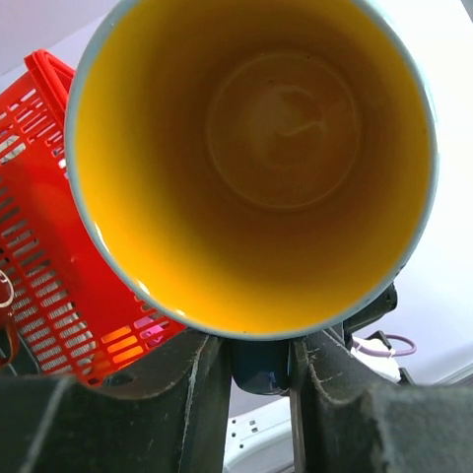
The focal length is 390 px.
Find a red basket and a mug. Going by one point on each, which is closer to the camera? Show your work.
Red basket: at (84, 325), depth ≈ 49.5 cm
Mug: at (252, 162), depth ≈ 15.5 cm
Comparison: 15.5 < 49.5
Closer: mug
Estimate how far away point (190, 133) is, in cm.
13.9
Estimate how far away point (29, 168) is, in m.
0.477
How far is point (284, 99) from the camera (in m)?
0.147
